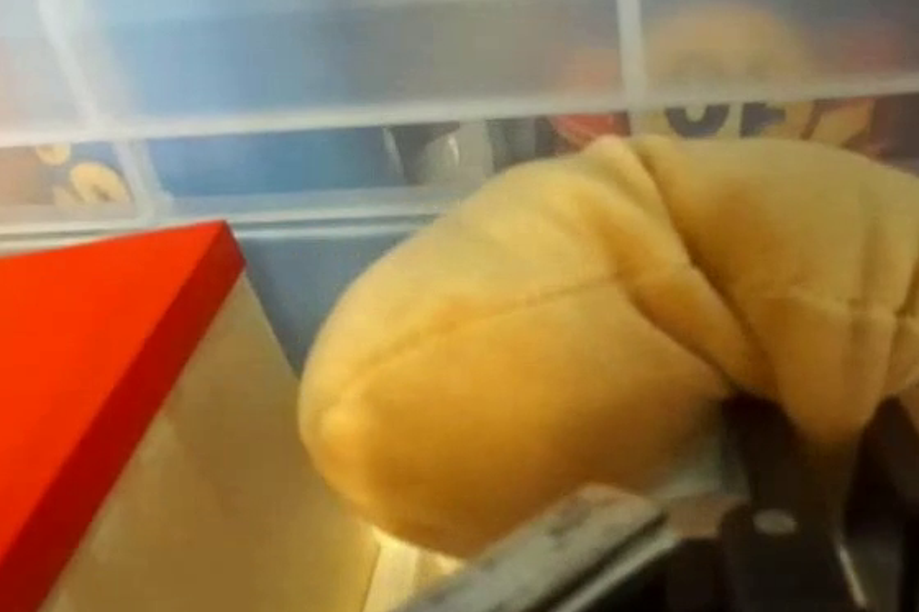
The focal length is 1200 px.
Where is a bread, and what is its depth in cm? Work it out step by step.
Location: (534, 333)
Opposite edges: (654, 137), (700, 454)
Size in pixels = sqrt((700 - 654)^2 + (454 - 137)^2) = 320 px
Physical size: about 4.3 cm
Depth = focal length * physical size / size in pixels = 1200 * 4.3 / 320 = 16.1 cm
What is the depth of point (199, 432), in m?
0.185
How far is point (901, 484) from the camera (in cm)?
14.0
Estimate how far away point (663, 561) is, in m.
0.121
